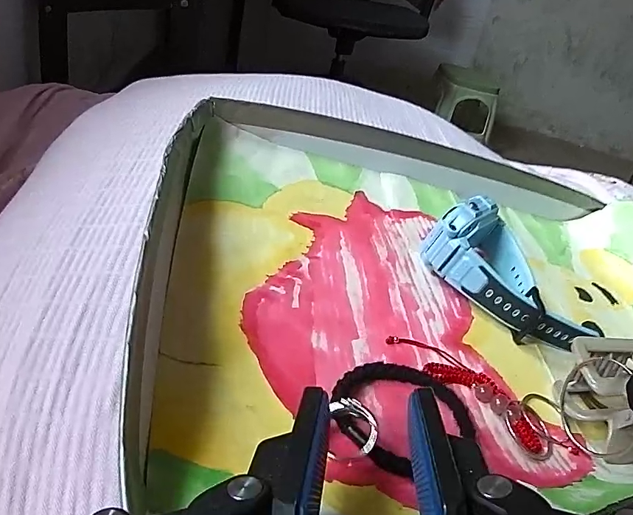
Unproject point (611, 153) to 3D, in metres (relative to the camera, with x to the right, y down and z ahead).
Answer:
(1.742, -0.656, 2.251)

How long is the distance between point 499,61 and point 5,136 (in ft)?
6.909

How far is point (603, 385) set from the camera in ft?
0.533

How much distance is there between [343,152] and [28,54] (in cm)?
85.0

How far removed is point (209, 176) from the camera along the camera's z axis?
242 mm

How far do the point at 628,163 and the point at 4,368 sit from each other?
9.735ft

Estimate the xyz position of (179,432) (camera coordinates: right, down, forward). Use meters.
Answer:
(-0.043, 0.052, 0.126)

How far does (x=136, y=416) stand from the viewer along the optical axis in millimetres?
110

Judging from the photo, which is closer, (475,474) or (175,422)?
(475,474)

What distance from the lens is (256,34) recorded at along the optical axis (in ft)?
6.011

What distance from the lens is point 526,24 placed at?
1.809m

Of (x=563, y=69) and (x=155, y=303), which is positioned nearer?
(x=155, y=303)

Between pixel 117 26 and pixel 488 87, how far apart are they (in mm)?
1364

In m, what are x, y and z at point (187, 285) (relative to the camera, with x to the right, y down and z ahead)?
(-0.054, 0.011, 0.183)

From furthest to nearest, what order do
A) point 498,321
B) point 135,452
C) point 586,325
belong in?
1. point 586,325
2. point 498,321
3. point 135,452

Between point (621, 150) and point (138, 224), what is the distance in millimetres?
2849

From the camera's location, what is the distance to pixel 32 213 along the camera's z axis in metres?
0.231

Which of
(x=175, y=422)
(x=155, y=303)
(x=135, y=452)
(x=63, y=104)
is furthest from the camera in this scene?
(x=63, y=104)

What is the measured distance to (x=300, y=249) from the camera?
0.224m

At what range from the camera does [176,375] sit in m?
0.147

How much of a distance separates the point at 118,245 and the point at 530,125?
241.5 centimetres

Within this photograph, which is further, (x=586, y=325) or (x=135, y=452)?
(x=586, y=325)

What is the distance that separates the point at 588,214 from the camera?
0.350 m
